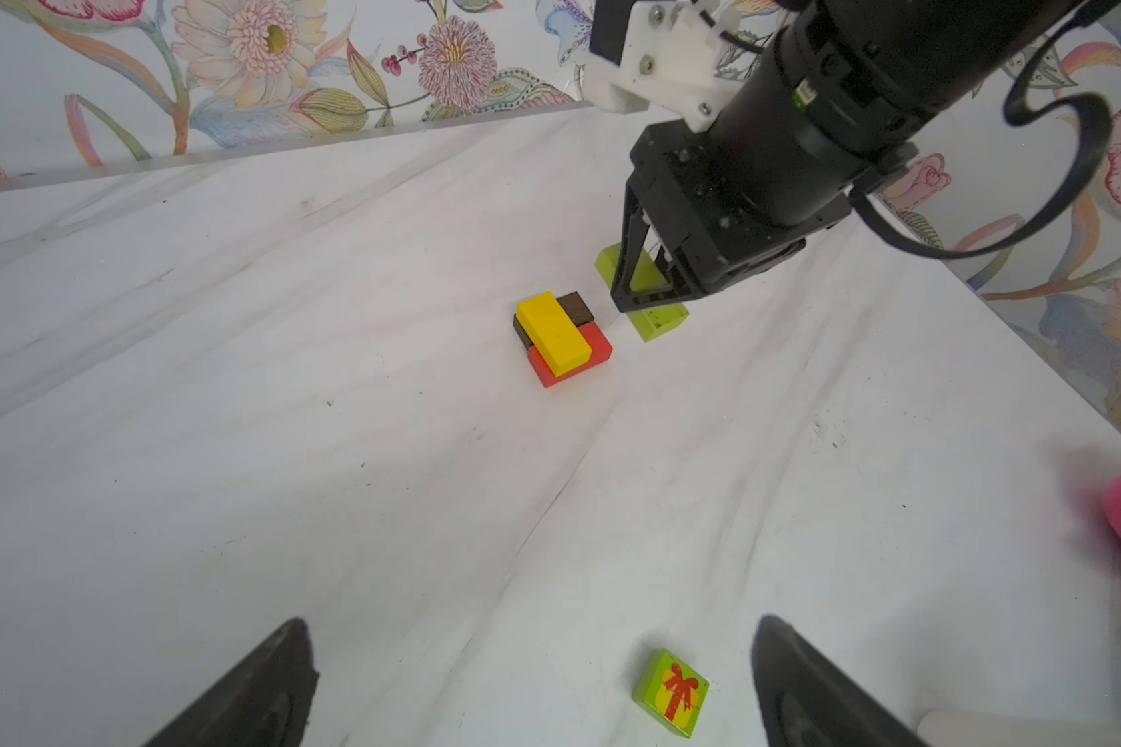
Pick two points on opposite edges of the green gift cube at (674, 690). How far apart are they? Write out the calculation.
Real size ≈ 2.9 cm
Edge pixels: (656, 715), (691, 669)
Apparent size = √((691 − 656)² + (715 − 669)²) = 58 px
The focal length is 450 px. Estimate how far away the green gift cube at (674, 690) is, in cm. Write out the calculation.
Depth = focal length × real size / apparent size = 450 × 2.9 / 58 = 22.5 cm
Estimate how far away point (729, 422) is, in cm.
35.2
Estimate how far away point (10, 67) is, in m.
0.366
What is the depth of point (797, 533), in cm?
31.5
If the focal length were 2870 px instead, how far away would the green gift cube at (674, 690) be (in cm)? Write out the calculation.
Depth = focal length × real size / apparent size = 2870 × 2.9 / 58 = 143.5 cm
